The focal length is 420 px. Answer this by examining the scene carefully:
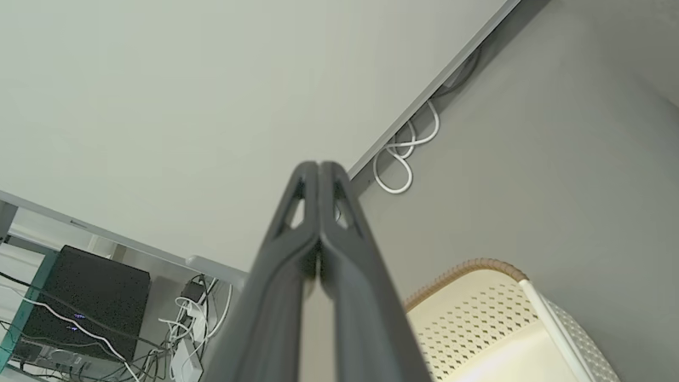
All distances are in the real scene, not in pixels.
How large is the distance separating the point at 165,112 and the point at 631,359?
750 mm

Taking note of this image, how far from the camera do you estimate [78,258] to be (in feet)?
6.647

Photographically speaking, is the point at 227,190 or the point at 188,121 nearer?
the point at 188,121

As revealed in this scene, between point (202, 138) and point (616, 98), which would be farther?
point (202, 138)

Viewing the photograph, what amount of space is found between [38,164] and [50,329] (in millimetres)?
1278

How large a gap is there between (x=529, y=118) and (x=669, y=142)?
0.672 feet

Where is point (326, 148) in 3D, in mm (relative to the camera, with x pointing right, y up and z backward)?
(-27, 86, -835)

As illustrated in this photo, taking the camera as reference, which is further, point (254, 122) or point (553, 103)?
point (254, 122)

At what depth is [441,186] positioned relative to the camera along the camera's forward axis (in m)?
0.767

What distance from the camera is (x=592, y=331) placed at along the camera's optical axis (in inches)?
19.13

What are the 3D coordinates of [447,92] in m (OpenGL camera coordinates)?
(0.221, 0.203, -0.849)

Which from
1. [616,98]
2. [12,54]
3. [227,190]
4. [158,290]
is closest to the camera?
[616,98]

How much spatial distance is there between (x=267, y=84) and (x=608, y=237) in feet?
1.825

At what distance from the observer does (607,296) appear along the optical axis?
0.486 metres

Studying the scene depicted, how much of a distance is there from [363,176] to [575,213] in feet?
1.631

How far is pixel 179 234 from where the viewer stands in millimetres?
936

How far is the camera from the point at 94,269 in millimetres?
2067

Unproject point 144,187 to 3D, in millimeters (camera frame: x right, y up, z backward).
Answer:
(-399, 8, -834)

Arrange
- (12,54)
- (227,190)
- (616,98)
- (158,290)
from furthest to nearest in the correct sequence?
(158,290), (227,190), (12,54), (616,98)

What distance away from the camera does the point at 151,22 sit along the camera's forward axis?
624mm

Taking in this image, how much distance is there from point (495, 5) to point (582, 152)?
0.297 meters

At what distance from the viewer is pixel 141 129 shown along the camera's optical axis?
74.6cm

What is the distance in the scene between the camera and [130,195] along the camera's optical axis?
0.841m
